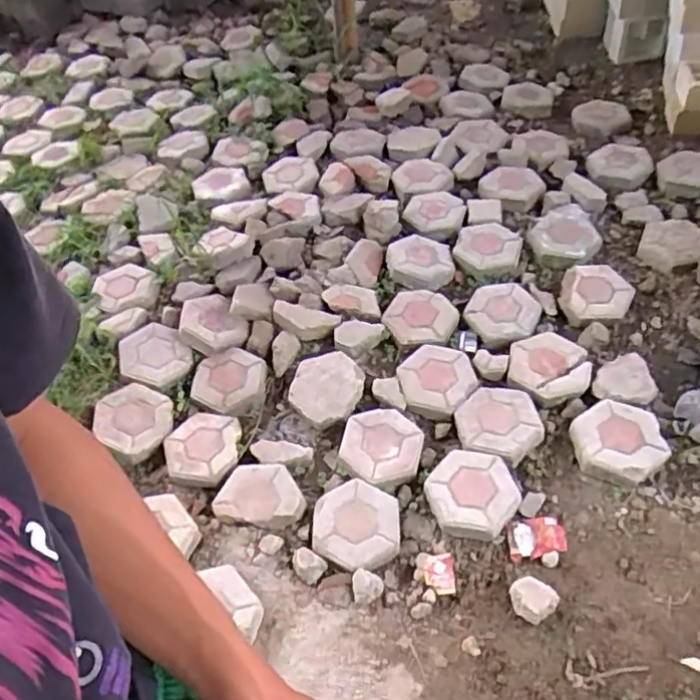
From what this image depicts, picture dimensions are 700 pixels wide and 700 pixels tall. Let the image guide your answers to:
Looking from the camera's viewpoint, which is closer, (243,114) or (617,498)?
(617,498)

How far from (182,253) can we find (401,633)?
1238 mm

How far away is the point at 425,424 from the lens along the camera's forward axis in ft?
5.290

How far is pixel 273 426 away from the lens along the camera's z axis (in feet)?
5.346

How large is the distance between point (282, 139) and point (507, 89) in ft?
2.874

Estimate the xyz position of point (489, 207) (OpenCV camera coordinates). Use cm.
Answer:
(45.2, -46.3, 200.6)

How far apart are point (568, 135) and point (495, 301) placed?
853mm

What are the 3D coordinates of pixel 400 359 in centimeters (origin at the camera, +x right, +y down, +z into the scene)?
(13.8, 2.6, 170.1)

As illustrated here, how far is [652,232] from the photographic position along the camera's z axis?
1.886 metres

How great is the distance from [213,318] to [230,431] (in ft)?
1.200

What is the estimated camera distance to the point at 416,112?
2276 mm

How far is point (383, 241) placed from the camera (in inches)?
75.53

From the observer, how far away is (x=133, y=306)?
1.813 metres

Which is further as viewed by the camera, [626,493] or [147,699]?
[626,493]

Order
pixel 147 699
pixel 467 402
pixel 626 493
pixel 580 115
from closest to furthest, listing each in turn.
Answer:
pixel 147 699 < pixel 626 493 < pixel 467 402 < pixel 580 115

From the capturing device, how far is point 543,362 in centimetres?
161.4

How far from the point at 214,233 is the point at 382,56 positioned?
105.5 centimetres

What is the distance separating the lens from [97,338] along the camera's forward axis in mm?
1719

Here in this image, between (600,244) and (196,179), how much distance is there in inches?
53.17

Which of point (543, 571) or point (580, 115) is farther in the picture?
point (580, 115)

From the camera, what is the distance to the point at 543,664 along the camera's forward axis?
4.079ft

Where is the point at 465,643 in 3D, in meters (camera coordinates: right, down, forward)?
(0.237, 0.600, 1.290)

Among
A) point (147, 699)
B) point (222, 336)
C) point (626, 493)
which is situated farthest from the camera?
point (222, 336)
